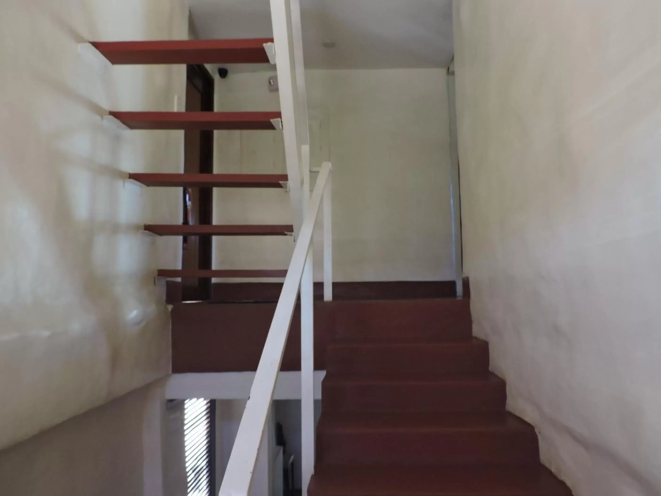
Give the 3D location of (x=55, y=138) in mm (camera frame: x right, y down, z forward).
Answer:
(-929, -369, 1680)

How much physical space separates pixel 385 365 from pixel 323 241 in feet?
5.46

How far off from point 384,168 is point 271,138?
1013mm

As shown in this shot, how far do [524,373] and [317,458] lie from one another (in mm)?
891

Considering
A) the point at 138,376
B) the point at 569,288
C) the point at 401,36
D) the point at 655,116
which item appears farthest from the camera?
the point at 401,36

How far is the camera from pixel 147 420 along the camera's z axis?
2647mm

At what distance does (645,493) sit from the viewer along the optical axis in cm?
119

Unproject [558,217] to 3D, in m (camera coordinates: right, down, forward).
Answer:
(0.74, -0.10, 1.60)

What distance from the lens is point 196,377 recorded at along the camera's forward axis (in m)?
2.73

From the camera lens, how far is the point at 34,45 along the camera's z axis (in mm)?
1575

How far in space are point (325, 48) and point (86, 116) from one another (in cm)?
252

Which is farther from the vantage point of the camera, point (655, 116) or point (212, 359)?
point (212, 359)

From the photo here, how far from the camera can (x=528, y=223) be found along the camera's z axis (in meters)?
1.86

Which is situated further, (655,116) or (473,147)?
(473,147)

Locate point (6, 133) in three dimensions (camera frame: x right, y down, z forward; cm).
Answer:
(-93, -33, 143)

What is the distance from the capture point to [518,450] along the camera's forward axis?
1868 mm

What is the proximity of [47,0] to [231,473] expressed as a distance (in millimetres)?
1633

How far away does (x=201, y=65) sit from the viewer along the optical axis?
396 cm

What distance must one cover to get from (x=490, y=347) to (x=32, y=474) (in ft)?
6.41

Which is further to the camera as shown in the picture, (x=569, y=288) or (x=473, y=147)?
(x=473, y=147)

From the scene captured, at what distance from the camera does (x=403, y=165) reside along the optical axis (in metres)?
4.29

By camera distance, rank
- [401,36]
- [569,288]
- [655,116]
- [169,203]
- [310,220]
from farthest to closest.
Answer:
1. [401,36]
2. [169,203]
3. [310,220]
4. [569,288]
5. [655,116]

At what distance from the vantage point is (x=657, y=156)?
1.08 meters
